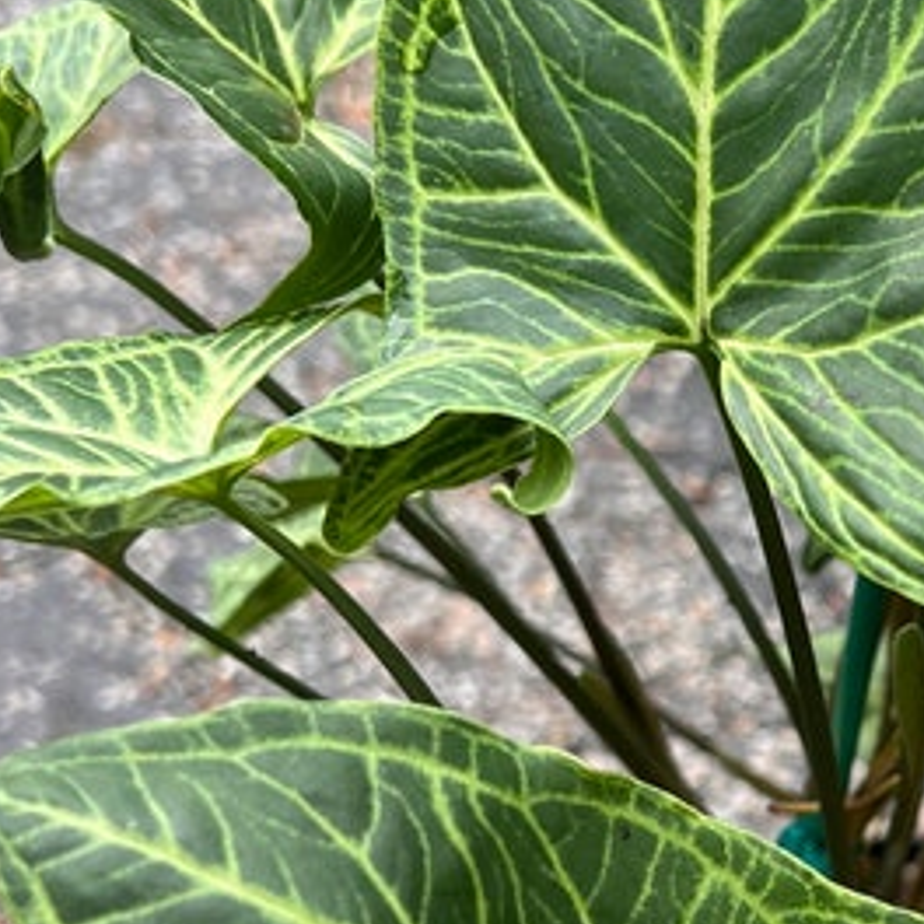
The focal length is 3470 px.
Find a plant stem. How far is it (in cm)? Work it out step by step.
Pixel: (799, 663)
Endpoints: (715, 393), (848, 883)
Size in the image = √((848 − 715)² + (883 − 393)²) = 508 px
Actual size ≈ 14.7 cm
Distance from the camera = focal length × actual size / size in the image = 3470 × 14.7 / 508 = 100.4 cm
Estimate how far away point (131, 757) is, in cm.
79.0
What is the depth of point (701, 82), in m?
0.845
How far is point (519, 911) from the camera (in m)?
0.835
